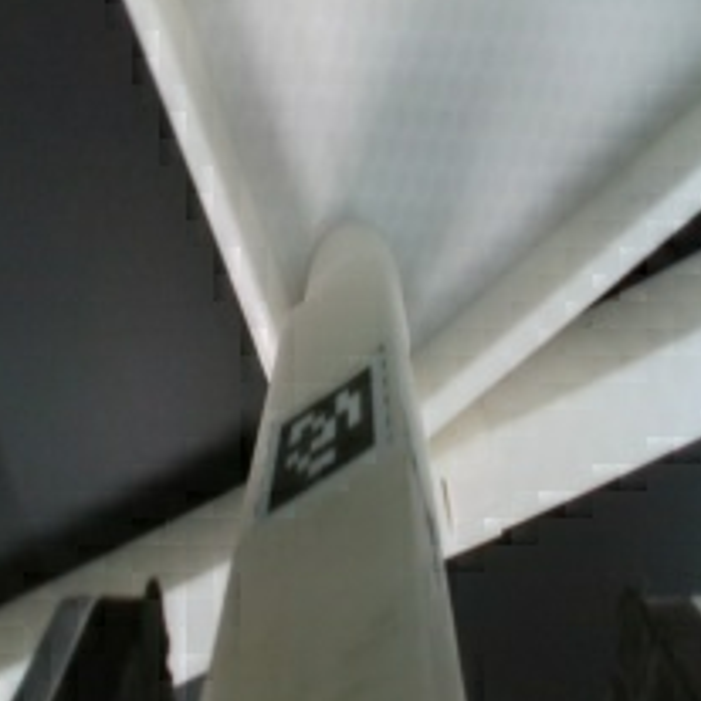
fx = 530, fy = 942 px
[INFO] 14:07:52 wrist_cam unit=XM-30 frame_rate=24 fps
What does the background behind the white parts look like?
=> Plain and dark grey
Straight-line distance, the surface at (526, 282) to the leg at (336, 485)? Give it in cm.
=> 10.5
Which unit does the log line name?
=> The log line names unit XM-30.
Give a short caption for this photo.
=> White bars seen close up
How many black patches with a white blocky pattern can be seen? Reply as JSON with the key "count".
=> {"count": 1}
